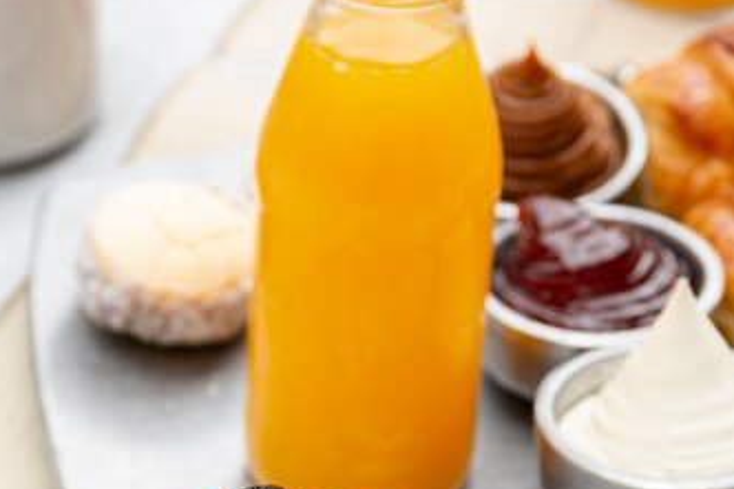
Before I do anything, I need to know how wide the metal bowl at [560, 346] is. From the image, the width of the metal bowl at [560, 346] is estimated at 64 mm.
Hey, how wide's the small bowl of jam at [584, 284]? The small bowl of jam at [584, 284] has a width of 60 mm.
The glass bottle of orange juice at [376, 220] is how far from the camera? The glass bottle of orange juice at [376, 220] is at a depth of 749 mm.
